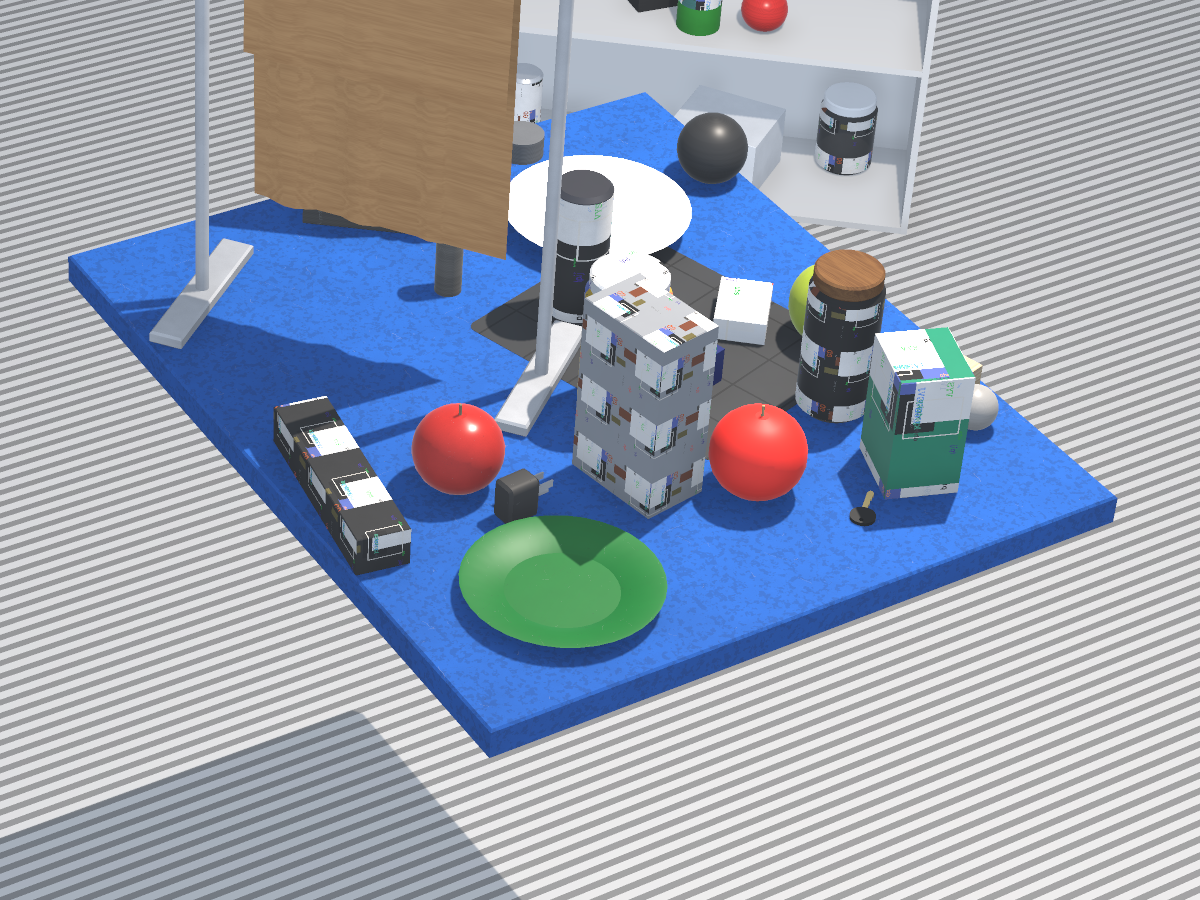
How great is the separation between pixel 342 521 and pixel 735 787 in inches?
50.82

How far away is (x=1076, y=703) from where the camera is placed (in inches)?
166.71

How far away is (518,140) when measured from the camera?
3372 millimetres

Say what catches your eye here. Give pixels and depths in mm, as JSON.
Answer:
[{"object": "jar", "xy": [840, 335], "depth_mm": 3024}, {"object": "can", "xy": [580, 238], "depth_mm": 3117}]

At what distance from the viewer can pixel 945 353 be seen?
2.972m

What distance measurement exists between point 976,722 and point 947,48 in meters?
1.535

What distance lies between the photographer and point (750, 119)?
5037mm

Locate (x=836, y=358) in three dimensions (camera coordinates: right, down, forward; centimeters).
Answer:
(20.0, -7.7, 303.9)

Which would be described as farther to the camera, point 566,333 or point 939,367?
point 566,333

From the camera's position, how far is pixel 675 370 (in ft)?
9.463

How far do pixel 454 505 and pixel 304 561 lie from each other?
4.629ft

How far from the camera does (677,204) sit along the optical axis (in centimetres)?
330.9

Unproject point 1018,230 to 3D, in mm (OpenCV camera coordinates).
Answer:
(585, -307, 5035)

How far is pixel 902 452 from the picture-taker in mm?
2978

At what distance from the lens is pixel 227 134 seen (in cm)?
509.8

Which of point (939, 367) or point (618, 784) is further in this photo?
point (618, 784)

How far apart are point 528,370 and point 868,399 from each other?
0.298 meters

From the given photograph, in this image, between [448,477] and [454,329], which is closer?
[448,477]
